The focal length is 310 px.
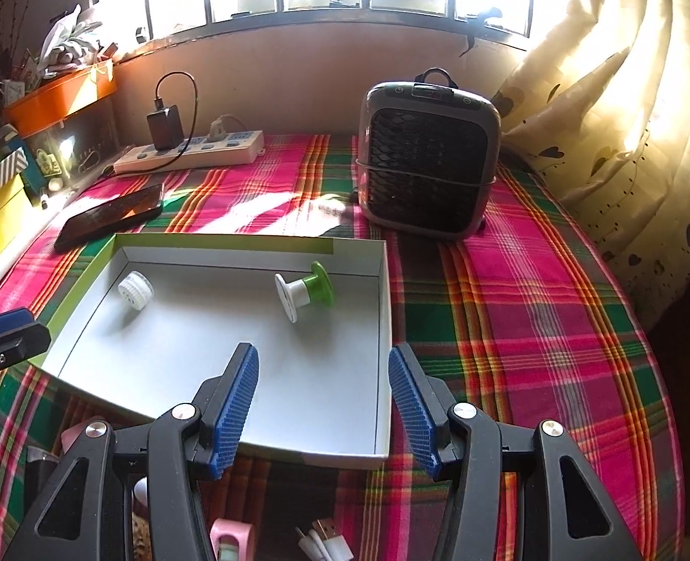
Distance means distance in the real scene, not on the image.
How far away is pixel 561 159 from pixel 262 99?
529 mm

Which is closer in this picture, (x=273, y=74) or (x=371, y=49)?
(x=371, y=49)

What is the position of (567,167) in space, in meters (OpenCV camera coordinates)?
(0.391, -0.190, 0.414)

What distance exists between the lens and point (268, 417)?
0.533 ft

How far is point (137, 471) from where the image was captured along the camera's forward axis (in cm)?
5.8

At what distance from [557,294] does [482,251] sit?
3.28 inches

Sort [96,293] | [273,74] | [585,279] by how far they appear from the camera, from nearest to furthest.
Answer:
[96,293]
[585,279]
[273,74]

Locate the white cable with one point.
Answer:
(328, 553)

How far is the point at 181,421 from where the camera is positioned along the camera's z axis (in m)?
0.068

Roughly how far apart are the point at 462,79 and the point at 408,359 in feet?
1.596

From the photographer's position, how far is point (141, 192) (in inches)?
12.98

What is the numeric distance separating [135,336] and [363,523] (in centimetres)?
19.9

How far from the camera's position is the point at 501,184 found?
0.381m

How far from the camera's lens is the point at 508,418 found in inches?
6.36

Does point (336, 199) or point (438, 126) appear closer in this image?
point (438, 126)

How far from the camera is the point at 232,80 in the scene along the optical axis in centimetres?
44.3

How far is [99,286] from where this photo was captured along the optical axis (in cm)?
20.9

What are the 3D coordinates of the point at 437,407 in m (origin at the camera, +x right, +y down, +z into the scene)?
(0.026, 0.035, 0.080)

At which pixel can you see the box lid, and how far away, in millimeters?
(386,316), 181 millimeters
